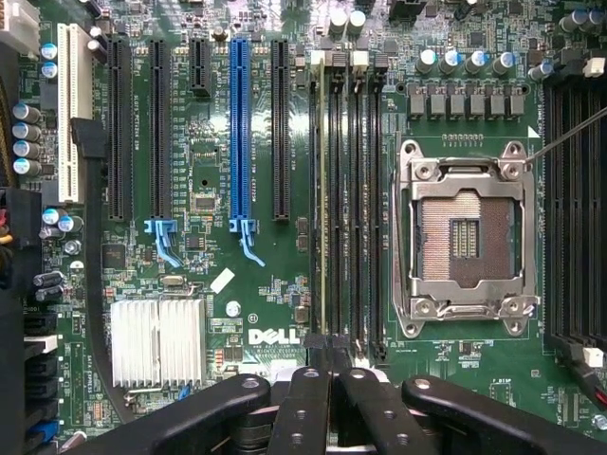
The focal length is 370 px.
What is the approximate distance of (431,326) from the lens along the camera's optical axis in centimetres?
19.7

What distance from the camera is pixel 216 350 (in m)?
0.193

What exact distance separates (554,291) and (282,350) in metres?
0.146

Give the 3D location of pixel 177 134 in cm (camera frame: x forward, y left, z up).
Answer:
(19.4, 6.5, 5.1)

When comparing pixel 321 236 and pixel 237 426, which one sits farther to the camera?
pixel 321 236

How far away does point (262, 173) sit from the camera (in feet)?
0.637

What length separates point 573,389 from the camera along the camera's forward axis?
0.654 ft

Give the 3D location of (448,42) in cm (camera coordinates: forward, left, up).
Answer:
(19.6, -7.7, 10.1)

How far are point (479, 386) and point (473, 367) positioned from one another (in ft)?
0.035

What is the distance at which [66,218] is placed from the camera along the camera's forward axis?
0.184 meters

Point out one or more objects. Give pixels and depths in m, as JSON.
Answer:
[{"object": "empty processor socket", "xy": [465, 238], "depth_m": 0.195}]

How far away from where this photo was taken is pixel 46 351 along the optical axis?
0.609 ft

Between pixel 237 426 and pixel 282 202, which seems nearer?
pixel 237 426

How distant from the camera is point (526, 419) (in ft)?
0.275

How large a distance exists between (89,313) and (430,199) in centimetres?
18.3

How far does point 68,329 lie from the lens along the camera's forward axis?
19.3 cm

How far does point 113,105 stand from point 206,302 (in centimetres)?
11.0
